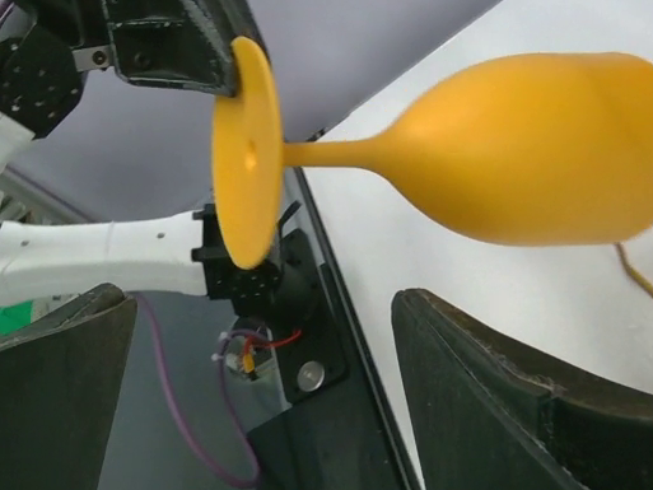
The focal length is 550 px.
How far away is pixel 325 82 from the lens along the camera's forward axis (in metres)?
0.73

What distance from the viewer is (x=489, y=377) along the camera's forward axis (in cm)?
9.0

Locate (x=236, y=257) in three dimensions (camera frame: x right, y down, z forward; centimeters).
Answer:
(-3.2, 0.4, 18.9)

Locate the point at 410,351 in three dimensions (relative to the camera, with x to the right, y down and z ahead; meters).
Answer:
(0.020, 0.026, 0.137)

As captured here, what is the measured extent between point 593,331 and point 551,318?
0.03 m

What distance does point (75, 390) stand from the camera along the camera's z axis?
105 mm

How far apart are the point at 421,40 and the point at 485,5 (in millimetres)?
88

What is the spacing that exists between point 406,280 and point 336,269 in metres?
0.08

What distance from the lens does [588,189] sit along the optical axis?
0.658 ft

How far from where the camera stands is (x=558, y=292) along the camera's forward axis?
44.2 centimetres

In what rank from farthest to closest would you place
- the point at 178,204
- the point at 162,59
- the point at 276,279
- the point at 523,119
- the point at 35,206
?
the point at 178,204
the point at 35,206
the point at 276,279
the point at 162,59
the point at 523,119

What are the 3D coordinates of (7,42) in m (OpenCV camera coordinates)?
(-0.183, -0.116, 0.294)

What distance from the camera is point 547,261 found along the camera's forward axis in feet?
1.50

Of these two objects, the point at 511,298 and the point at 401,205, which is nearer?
the point at 511,298

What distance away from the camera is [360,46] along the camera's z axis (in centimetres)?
70.8

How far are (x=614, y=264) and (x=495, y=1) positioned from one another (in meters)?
0.43

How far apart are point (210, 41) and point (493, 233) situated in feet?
0.40

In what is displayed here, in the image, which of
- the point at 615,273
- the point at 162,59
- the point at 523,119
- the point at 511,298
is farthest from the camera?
the point at 511,298

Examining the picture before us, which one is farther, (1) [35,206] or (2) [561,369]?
(1) [35,206]

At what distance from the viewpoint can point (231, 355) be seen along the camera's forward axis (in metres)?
0.60

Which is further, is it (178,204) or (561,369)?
(178,204)

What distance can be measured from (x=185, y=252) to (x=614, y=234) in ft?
1.11

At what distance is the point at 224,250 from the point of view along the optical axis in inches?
18.28
